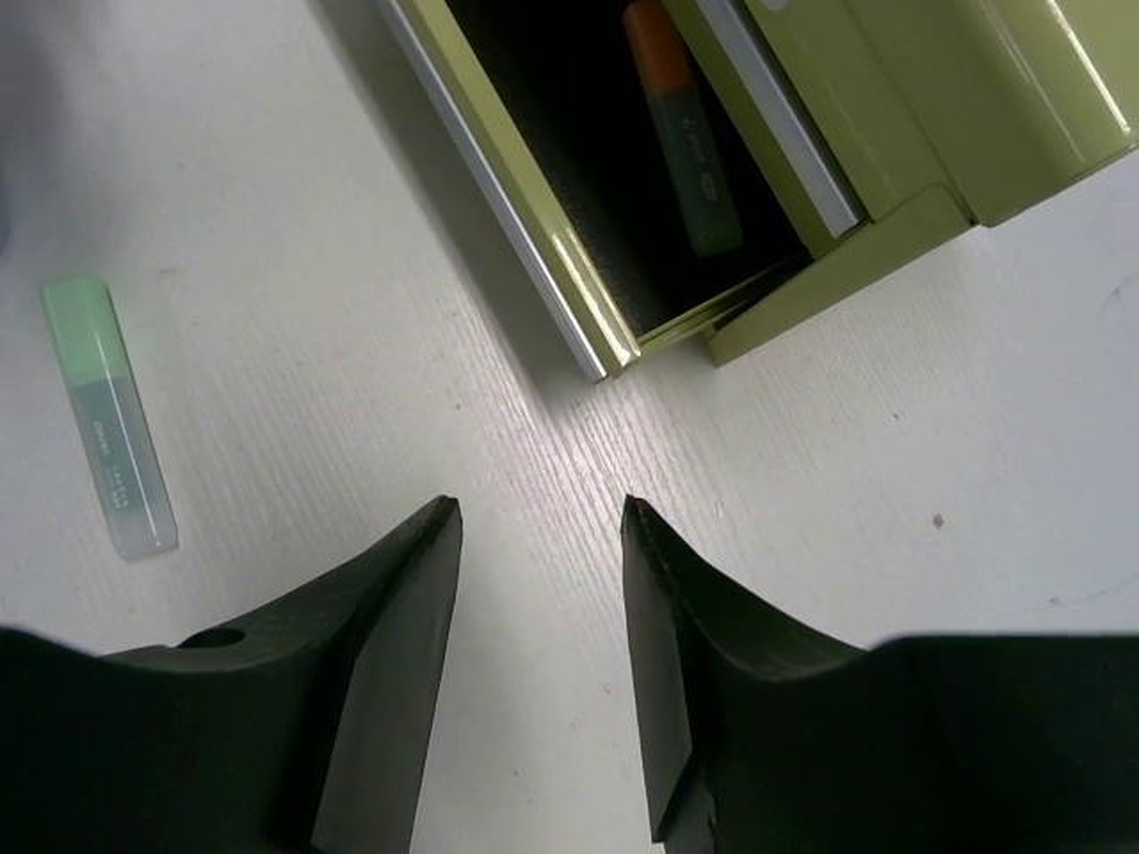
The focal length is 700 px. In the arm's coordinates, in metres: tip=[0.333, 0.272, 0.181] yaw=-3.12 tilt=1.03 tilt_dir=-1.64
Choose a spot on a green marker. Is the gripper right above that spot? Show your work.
Green marker: pixel (77, 303)
Where the gripper would land: (502, 523)
Error right in the image ≈ -0.174 m
Error up in the image ≈ 0.086 m
Image right, in the arm's axes = (cos(yaw), sin(yaw)) = (cos(-3.12), sin(-3.12)) = (-1.000, -0.022)
Image up, in the arm's axes = (-sin(yaw), cos(yaw)) = (0.022, -1.000)
Move = error right × image right + error up × image up = -0.174 × (-1.000, -0.022) + 0.086 × (0.022, -1.000) = (0.176, -0.082) m
Target = tip + move = (0.333, 0.272) + (0.176, -0.082) = (0.509, 0.190) m
Length of the move = √(0.176² + (-0.082)²) = 0.194 m
Lined up (within 0.02 m)? 0.194 ≥ 0.02, so no
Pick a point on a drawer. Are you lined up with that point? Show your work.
Drawer: pixel (848, 178)
Where the gripper would land: (502, 523)
Error right in the image ≈ 0.086 m
Error up in the image ≈ 0.094 m
Image right, in the arm's axes = (cos(yaw), sin(yaw)) = (cos(-3.12), sin(-3.12)) = (-1.000, -0.022)
Image up, in the arm's axes = (-sin(yaw), cos(yaw)) = (0.022, -1.000)
Move = error right × image right + error up × image up = 0.086 × (-1.000, -0.022) + 0.094 × (0.022, -1.000) = (-0.084, -0.096) m
Target = tip + move = (0.333, 0.272) + (-0.084, -0.096) = (0.249, 0.176) m
Length of the move = √((-0.084)² + (-0.096)²) = 0.128 m
Lined up (within 0.02 m)? 0.128 ≥ 0.02, so no
